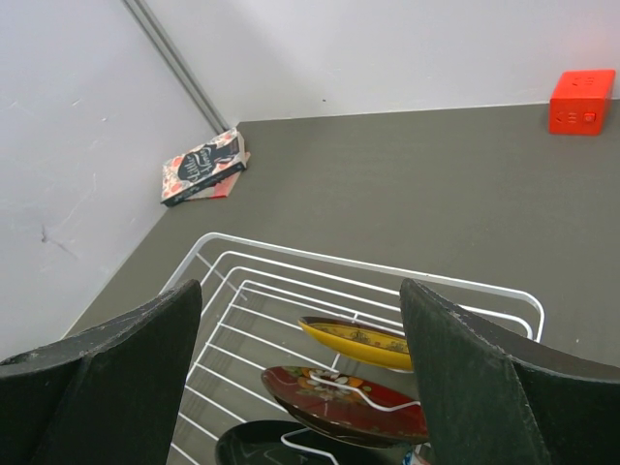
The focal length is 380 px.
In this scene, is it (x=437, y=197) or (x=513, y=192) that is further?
(x=437, y=197)

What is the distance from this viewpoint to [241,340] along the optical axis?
1.695 ft

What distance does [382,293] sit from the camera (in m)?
0.48

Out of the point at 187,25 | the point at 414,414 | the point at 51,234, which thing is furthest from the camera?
the point at 187,25

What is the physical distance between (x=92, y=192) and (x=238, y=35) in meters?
0.44

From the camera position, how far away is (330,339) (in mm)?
308

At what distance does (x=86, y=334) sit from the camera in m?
0.09

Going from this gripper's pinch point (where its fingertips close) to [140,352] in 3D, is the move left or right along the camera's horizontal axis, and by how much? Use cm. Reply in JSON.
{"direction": "left", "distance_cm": 3.8}

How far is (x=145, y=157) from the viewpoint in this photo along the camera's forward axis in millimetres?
859

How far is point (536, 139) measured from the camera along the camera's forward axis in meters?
0.54

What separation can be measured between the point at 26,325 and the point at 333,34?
2.575 feet

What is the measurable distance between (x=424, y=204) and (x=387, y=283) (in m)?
0.14

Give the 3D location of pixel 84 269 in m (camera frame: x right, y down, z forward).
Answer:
(-0.473, 0.072, 0.791)

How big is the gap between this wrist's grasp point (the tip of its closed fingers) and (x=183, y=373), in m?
0.05

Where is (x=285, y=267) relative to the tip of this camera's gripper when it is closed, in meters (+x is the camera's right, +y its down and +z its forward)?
(-0.033, 0.028, 0.423)

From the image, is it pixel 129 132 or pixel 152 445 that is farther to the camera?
pixel 129 132

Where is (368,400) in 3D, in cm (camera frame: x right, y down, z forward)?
(5.1, 14.3, 32.8)

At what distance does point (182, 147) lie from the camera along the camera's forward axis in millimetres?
932

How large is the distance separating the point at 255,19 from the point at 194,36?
18.0 centimetres

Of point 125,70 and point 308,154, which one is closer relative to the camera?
point 308,154

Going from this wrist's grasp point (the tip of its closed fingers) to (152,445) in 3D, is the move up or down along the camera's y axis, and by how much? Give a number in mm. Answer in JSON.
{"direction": "down", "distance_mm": 36}

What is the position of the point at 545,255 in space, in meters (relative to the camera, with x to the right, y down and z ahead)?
(0.265, 0.022, 0.421)

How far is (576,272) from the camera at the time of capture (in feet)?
1.30

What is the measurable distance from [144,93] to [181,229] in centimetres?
33.2

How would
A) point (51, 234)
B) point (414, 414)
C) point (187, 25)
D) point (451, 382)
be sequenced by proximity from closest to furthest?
point (451, 382) → point (414, 414) → point (51, 234) → point (187, 25)

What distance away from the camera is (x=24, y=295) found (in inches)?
28.00
